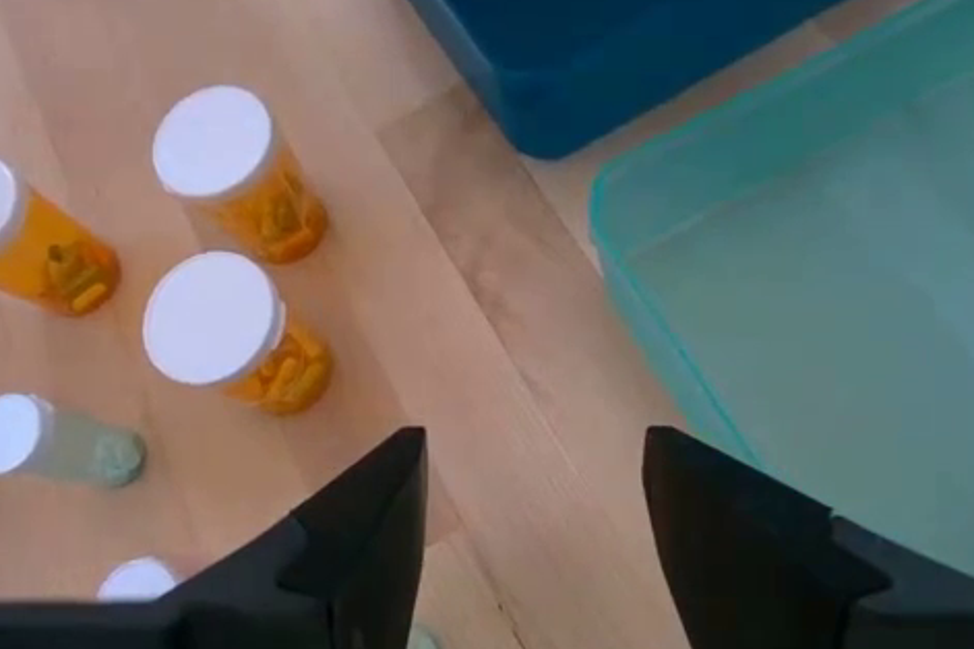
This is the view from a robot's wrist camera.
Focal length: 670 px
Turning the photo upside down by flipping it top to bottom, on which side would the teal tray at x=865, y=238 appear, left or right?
right

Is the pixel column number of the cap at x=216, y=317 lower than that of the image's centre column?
yes

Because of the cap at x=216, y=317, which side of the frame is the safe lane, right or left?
right

